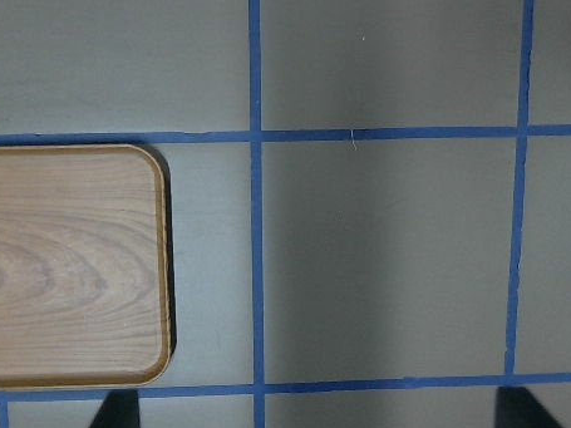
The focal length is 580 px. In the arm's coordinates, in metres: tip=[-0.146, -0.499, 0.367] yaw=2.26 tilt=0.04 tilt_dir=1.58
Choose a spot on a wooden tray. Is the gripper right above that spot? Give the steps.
Wooden tray: pixel (0, 266)
Going straight down, the gripper lands at: (268, 201)
Offset right in the picture ~ -0.243 m
Offset up in the picture ~ -0.055 m
Picture right, in the arm's axes = (cos(yaw), sin(yaw)) = (cos(2.26), sin(2.26)) = (-0.636, 0.772)
Picture up, in the arm's axes = (-sin(yaw), cos(yaw)) = (-0.772, -0.636)
Move = offset right * picture right + offset up * picture up = -0.243 * (-0.636, 0.772) + (-0.055) * (-0.772, -0.636) = (0.197, -0.153) m
New position = tip + move = (-0.146, -0.499) + (0.197, -0.153) = (0.051, -0.652) m
Length of the move = sqrt(0.197**2 + (-0.153)**2) = 0.249 m
Lined up (within 0.02 m)? 0.249 >= 0.02, so no
